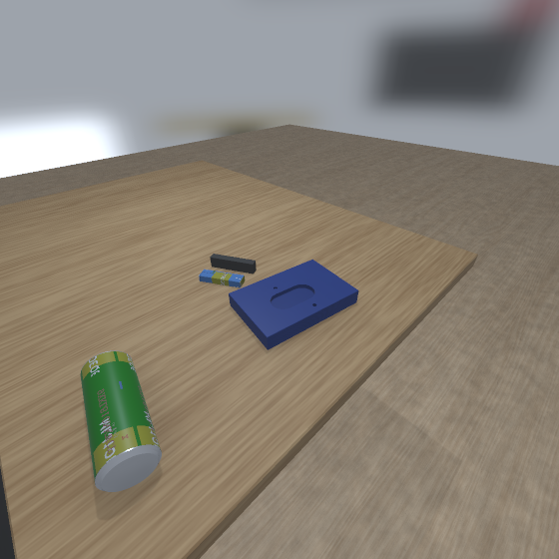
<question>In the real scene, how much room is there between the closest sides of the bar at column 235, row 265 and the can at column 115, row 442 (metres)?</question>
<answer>0.240</answer>
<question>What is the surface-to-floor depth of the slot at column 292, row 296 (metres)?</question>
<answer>0.007</answer>
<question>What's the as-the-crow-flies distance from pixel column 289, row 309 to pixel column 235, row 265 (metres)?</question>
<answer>0.167</answer>
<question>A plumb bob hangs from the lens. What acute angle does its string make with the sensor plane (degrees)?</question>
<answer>36</answer>
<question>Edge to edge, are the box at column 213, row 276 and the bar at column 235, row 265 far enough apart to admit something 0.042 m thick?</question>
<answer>Nope.</answer>
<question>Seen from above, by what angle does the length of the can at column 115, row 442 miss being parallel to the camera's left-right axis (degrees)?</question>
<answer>57</answer>
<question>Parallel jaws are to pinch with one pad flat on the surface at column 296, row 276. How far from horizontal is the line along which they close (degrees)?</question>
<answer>90</answer>
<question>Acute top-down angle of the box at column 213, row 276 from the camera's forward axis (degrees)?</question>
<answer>73</answer>
